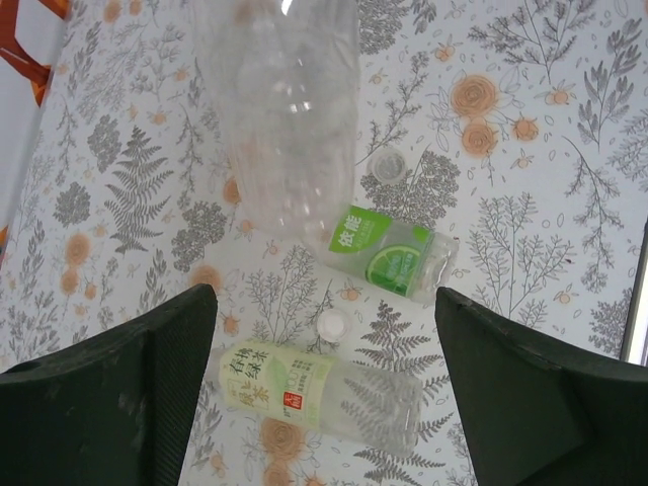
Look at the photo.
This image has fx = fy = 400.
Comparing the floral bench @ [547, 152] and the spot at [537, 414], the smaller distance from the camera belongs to the spot at [537, 414].
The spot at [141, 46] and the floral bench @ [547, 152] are 19.1 inches apart.
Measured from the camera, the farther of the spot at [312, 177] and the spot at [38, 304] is the spot at [38, 304].
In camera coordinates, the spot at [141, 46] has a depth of 19.7 inches.
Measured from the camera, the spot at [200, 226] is 17.3 inches away.
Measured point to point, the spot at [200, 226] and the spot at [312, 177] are 5.4 inches apart.
